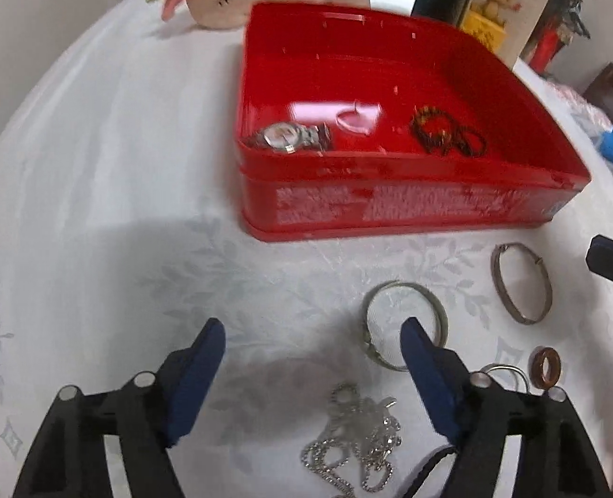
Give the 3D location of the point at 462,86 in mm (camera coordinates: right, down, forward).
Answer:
(179, -189, 261)

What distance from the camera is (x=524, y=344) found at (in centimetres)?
14.3

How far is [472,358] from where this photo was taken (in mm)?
139

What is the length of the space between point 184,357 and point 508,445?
18.4cm

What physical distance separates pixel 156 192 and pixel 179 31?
1.002 ft

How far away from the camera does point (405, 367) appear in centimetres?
13.5

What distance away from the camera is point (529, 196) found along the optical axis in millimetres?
143

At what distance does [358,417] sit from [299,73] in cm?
28.3

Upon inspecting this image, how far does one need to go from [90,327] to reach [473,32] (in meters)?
0.53

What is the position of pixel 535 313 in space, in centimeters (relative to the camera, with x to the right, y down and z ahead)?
(16.0, 4.5, 15.3)

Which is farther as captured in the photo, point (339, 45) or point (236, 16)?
point (236, 16)

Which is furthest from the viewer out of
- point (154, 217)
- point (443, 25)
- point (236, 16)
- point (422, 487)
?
point (236, 16)

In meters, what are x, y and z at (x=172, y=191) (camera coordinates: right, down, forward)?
(-0.087, -0.037, 0.172)

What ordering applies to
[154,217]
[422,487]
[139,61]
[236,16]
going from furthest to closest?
[236,16] > [139,61] > [154,217] > [422,487]

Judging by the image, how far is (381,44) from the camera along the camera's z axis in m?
0.25

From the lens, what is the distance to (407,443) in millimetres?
117

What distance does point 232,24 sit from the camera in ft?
0.94

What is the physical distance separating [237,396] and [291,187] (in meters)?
0.10

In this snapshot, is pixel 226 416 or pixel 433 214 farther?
pixel 433 214

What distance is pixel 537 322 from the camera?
0.490 ft

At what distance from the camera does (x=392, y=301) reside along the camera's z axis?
151 millimetres

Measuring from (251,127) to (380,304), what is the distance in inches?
6.08
